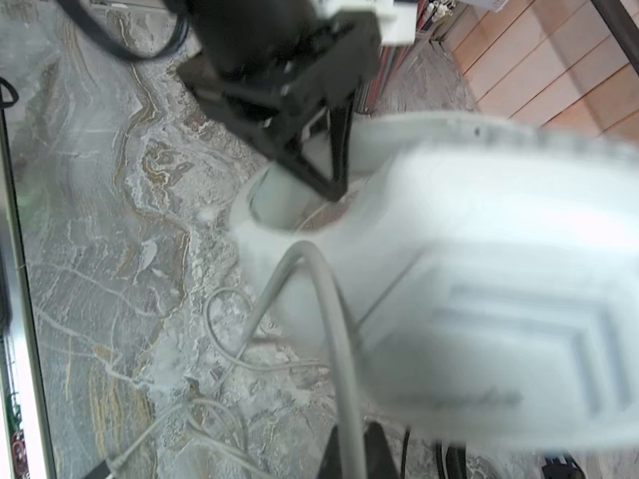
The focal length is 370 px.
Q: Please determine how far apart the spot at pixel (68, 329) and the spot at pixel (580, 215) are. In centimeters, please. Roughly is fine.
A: About 37 cm.
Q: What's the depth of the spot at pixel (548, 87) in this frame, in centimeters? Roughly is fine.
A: The depth is 62 cm.
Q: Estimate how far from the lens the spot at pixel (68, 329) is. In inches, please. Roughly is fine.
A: I'd estimate 13 in.
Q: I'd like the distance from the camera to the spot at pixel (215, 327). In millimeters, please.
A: 369 mm or so.
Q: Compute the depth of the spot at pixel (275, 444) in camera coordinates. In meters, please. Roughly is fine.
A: Close to 0.35 m.
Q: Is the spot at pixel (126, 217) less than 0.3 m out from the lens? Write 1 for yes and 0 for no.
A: 0
